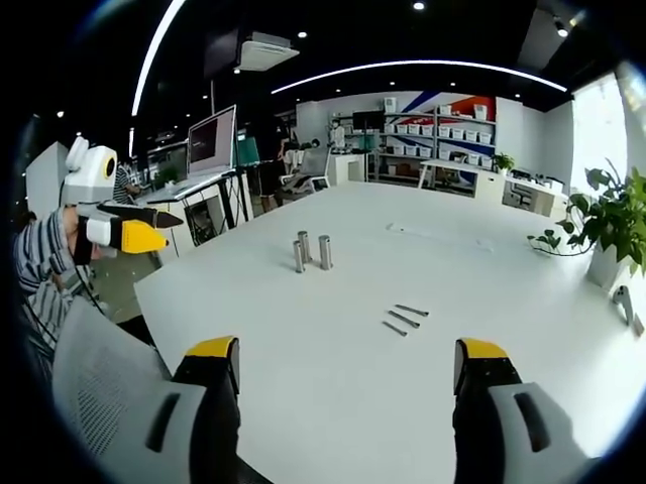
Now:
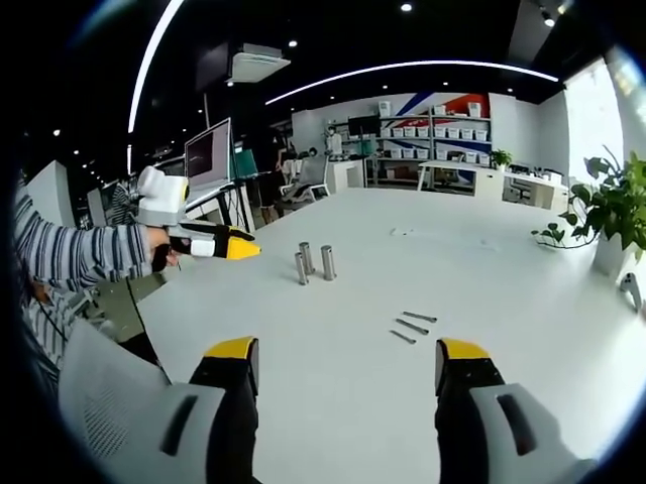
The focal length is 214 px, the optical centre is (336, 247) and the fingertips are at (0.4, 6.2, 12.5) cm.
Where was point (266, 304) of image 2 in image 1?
[262, 290]
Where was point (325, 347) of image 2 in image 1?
[319, 335]
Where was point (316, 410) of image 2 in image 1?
[308, 399]
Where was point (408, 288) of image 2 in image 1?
[402, 282]
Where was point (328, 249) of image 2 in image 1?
[326, 239]
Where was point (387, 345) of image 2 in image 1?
[379, 337]
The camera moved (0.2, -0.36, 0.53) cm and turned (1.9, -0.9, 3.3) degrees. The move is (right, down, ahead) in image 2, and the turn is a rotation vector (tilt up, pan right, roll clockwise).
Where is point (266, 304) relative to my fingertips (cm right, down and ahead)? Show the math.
Same point in image 1: (262, 290)
Lens distortion: small
Corrected for the turn = (262, 290) rotated by (-1.9, 0.9, -3.3) degrees = (268, 301)
Parallax in y = 301 − 304 = -3 px, too small to triangulate
Depth by eye ≈ 35.3 cm
Right of the camera ≈ -12.1 cm
Down from the camera ≈ 10.0 cm
Offset = (right, down, depth) − fingertips = (-12.1, 10.0, 35.3) − (0.4, 6.2, 12.5) = (-12.5, 3.8, 22.8) cm
Between the fingers? no
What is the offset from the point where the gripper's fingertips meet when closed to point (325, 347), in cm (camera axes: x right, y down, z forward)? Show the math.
Same point in image 1: (319, 335)
Lens distortion: small
Corrected for the turn = (319, 335) rotated by (-1.9, 0.9, -3.3) degrees = (328, 344)
Parallax in x = 328 − 325 = 3 px, too small to triangulate
Depth by eye ≈ 26.0 cm
Right of the camera ≈ -1.4 cm
Down from the camera ≈ 13.2 cm
Offset = (right, down, depth) − fingertips = (-1.4, 13.2, 26.0) − (0.4, 6.2, 12.5) = (-1.8, 7.0, 13.5) cm
Between the fingers? no
